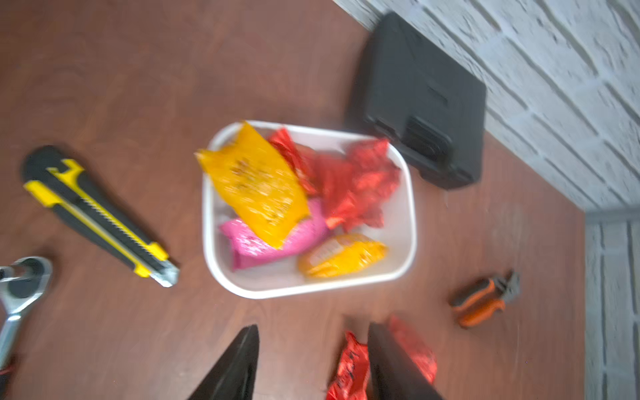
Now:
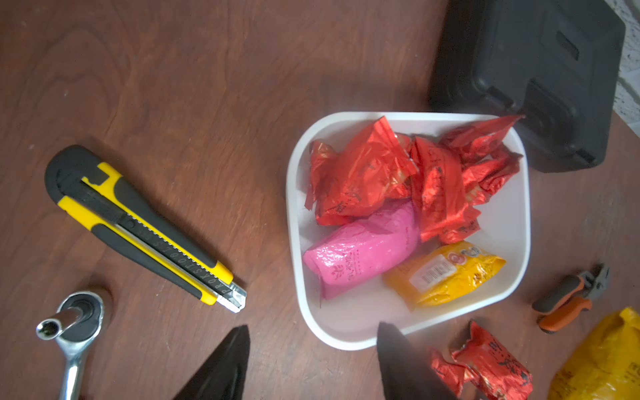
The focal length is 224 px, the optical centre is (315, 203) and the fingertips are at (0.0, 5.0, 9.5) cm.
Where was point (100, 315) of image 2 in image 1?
[44, 278]
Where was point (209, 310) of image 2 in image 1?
[144, 284]
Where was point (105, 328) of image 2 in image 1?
[48, 292]
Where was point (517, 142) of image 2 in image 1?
[399, 158]
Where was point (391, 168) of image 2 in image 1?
[291, 165]
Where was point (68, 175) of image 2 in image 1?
[37, 165]
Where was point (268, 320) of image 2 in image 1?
[198, 299]
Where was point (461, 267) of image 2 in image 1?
[348, 247]
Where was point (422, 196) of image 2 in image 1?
[324, 193]
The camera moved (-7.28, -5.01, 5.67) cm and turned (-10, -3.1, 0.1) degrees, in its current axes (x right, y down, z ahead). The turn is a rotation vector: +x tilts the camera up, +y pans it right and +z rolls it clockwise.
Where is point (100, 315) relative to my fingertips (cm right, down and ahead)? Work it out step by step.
Match in image 1: (44, 278)
Lens distortion: small
Without the rotation = (44, 278) rotated by (10, 3.1, -0.1) degrees = (82, 234)
Parallax in y = 234 - 315 = -81 px
Pixels from centre = 234 - 203 = 31 px
Depth = (focal length * move down - pixels from centre * move ahead) / parallax = (224 * (-5.01) - 31 * 5.67) / (-81) = (-1122.24 - 175.77) / (-81) = -1298.01 / (-81) = 16.0 cm
Right of the camera ≈ -15.5 cm
Down from the camera ≈ 7.5 cm
From the fingertips = (right, down, depth) - fingertips = (-15.5, 7.5, 16.0) - (0.0, 5.0, 9.5) = (-15.5, 2.5, 6.5) cm
Between the fingers? no
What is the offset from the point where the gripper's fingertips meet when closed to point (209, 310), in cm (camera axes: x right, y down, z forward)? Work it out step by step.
Match in image 1: (144, 284)
Lens distortion: small
Without the rotation = (144, 284) rotated by (10, 3.1, -0.1) degrees = (169, 240)
Parallax in y = 240 - 310 = -70 px
Pixels from centre = 240 - 203 = 37 px
Depth = (focal length * move down - pixels from centre * move ahead) / parallax = (224 * (-5.01) - 37 * 5.67) / (-70) = (-1122.24 - 209.79) / (-70) = -1332.03 / (-70) = 19.0 cm
Right of the camera ≈ -9.0 cm
Down from the camera ≈ 8.4 cm
From the fingertips = (right, down, depth) - fingertips = (-9.0, 8.4, 19.0) - (0.0, 5.0, 9.5) = (-9.0, 3.4, 9.5) cm
Between the fingers? no
